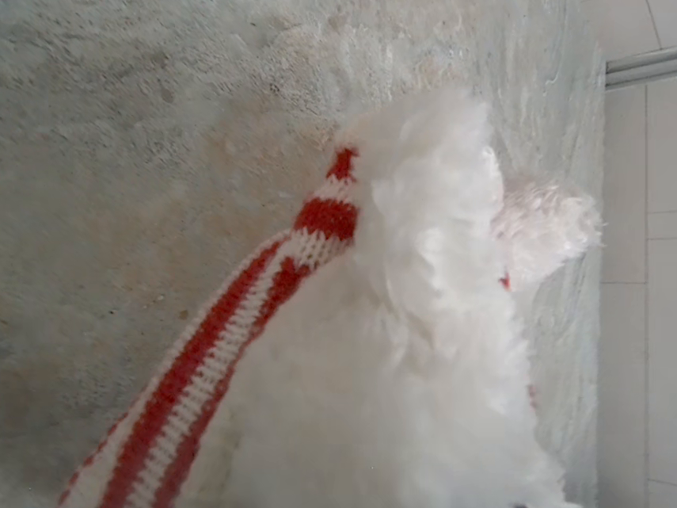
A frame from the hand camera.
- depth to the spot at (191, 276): 0.222 m
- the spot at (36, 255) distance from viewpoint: 0.178 m
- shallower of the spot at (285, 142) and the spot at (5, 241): the spot at (5, 241)
